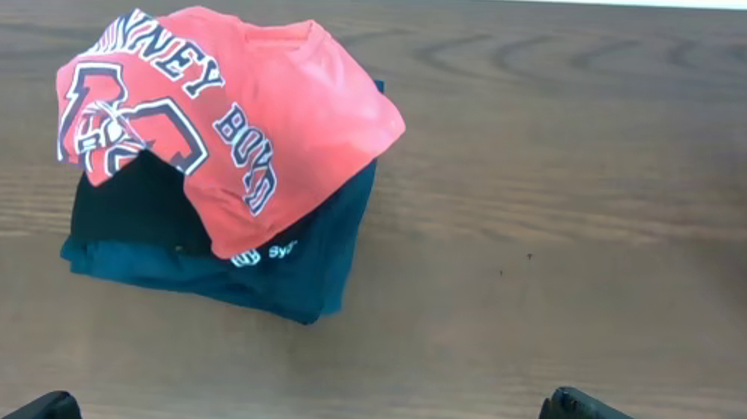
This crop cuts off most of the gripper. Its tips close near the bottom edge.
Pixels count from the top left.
Q1. Sideways and up-down adjustment to point the claw at the red garment located at (247,99) in inches?
A1. left by 2.1; up by 0.0

Q2. right of the claw: the black garment located at (137,211)? (Y/N)
A2. N

Q3. Robot self-check: advance 20 inches in gripper direction; still short of the red garment located at (247,99)? (Y/N)
A3. N

Q4. How far in front of the tool tip does the black garment located at (137,211) sit along the gripper's axis, ignoring sideways offset in inches?
A4. 12.2

